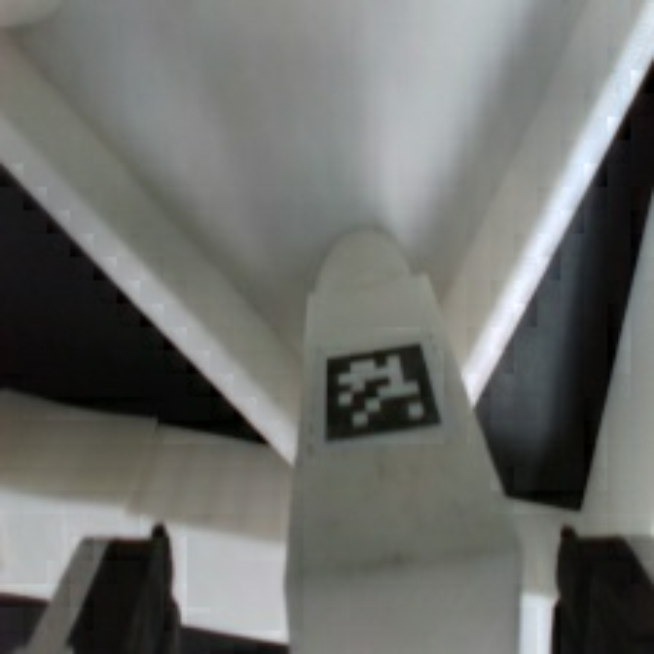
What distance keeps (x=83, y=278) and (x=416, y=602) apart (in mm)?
125

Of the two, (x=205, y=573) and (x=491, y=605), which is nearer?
(x=491, y=605)

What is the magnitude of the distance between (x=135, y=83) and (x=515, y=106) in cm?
10.9

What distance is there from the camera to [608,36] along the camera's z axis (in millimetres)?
121

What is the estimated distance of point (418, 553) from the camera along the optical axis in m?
0.065

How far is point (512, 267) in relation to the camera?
126 mm

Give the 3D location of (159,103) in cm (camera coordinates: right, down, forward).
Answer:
(-5.0, -3.5, 13.3)

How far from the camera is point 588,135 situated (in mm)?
118

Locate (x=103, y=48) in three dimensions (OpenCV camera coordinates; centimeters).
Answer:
(-6.4, -4.3, 13.0)

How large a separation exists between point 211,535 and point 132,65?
78 millimetres

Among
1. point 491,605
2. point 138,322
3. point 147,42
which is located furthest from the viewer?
point 138,322

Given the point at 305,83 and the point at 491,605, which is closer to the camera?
the point at 491,605

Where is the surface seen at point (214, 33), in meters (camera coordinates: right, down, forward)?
(-0.033, -0.045, 0.129)

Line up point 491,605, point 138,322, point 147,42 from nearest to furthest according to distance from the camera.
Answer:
point 491,605 → point 147,42 → point 138,322

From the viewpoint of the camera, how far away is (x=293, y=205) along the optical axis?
0.458ft

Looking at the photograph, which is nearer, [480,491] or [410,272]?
[480,491]

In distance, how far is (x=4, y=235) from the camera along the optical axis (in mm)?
143

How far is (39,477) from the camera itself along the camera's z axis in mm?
134

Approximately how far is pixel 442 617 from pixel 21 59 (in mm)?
137

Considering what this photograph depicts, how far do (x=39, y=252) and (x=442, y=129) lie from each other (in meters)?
0.125

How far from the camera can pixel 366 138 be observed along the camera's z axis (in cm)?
13.6

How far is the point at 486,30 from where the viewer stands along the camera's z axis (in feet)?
0.427
